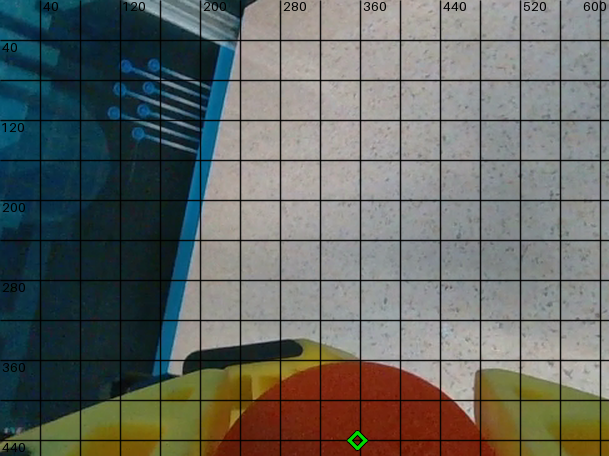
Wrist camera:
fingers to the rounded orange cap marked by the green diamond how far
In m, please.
0.020 m
